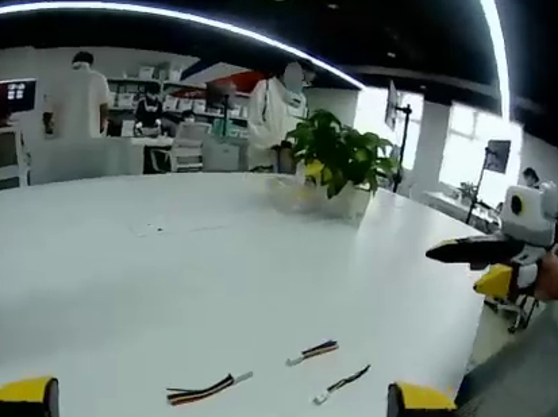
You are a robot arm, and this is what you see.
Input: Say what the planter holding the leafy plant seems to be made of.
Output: Clear plastic or glass
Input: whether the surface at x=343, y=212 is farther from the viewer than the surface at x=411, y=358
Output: Yes
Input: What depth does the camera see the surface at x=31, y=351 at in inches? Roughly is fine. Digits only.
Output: 7
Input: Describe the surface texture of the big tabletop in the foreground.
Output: Smooth and plain, with a slight sheen
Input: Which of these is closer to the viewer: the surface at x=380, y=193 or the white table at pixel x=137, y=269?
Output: white table at pixel x=137, y=269
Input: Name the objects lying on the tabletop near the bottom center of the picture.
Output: Short bundles of wires with connectors
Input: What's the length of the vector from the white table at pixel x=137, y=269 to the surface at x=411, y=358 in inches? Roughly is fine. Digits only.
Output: 16
